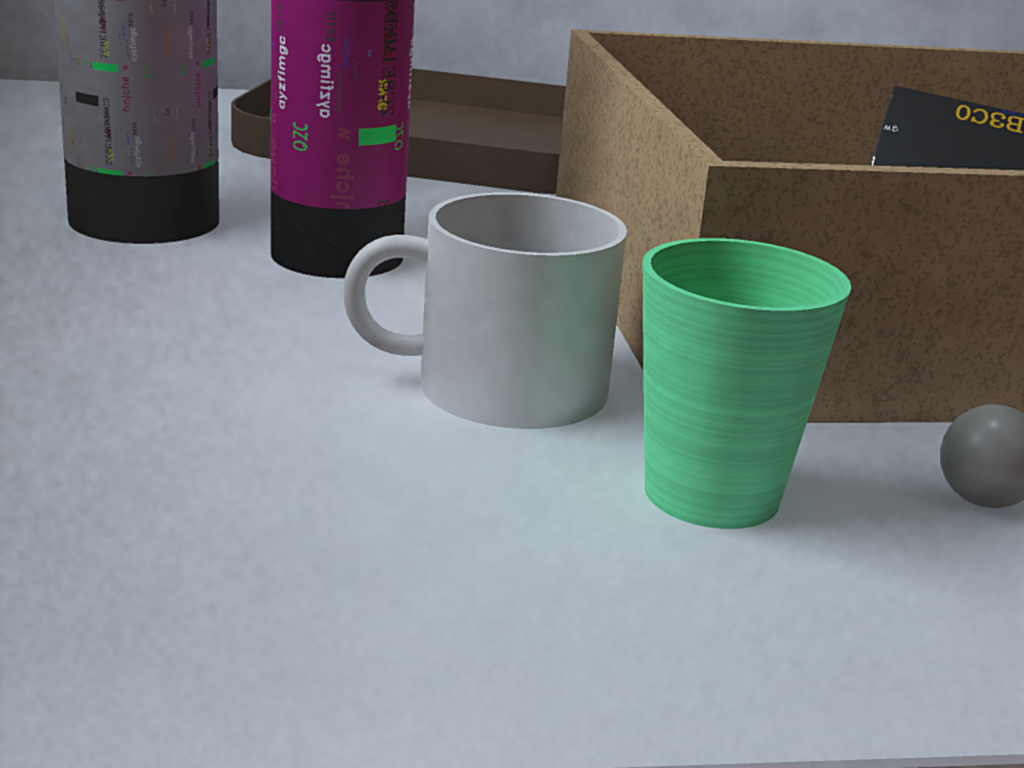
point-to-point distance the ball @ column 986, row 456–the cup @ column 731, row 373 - 12.3 centimetres
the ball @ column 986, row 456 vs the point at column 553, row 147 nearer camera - the ball @ column 986, row 456
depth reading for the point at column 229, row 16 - 115.5 centimetres
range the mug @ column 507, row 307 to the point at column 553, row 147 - 48.0 centimetres
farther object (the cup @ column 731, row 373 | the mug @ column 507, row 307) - the mug
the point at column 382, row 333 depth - 62.8 centimetres
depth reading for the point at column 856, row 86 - 87.9 centimetres
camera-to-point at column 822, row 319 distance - 50.2 centimetres
